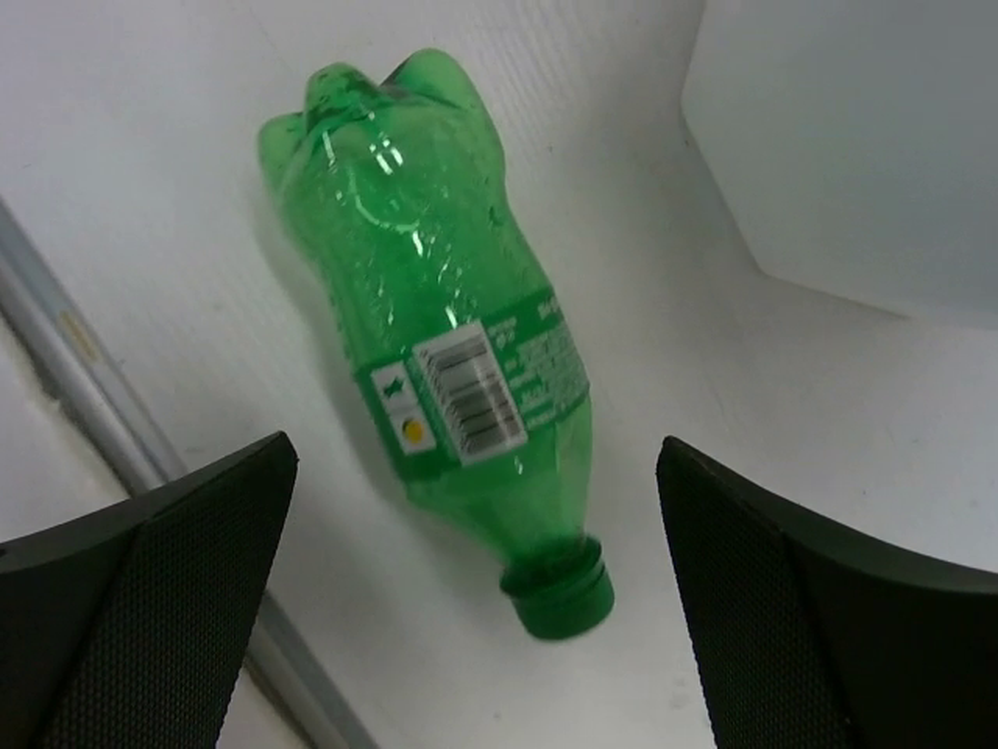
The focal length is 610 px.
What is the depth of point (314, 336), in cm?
19.4
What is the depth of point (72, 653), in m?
0.07
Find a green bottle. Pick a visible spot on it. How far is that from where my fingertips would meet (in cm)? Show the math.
Where the fingertips would meet: at (473, 452), depth ~ 14.9 cm
Green bottle: at (385, 175), depth ~ 13.9 cm
Ahead = object depth - fingertip depth = 13.9 - 14.9 = -1.0 cm
Right of the fingertips ~ -2.0 cm
Down from the fingertips ~ -6.4 cm
Total distance = sqrt(ahead**2 + right**2 + down**2) = sqrt((-1.0)**2 + (-2.0)**2 + (-6.4)**2) = 6.8 cm
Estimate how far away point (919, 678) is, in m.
0.06
